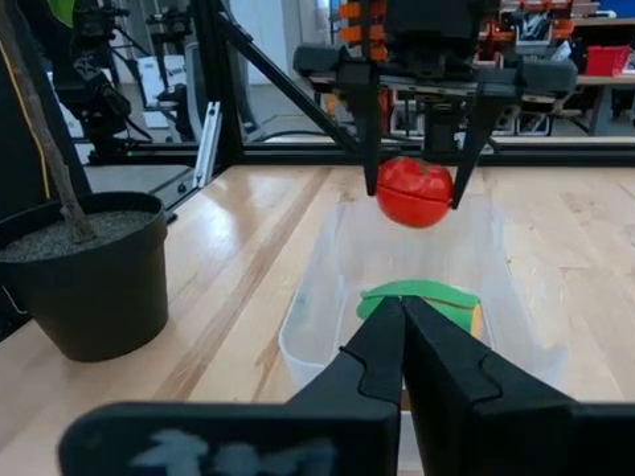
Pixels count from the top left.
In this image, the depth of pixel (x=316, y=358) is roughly 12.3 inches.
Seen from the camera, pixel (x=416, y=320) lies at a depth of 3.4 inches.
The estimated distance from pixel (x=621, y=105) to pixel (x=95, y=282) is 151.0 inches.
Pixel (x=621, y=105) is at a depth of 119.7 inches.
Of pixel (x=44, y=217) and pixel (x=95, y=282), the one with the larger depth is pixel (x=44, y=217).
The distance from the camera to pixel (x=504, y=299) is 13.6 inches.
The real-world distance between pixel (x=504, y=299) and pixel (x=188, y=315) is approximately 10.5 inches.
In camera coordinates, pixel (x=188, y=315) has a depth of 14.8 inches.
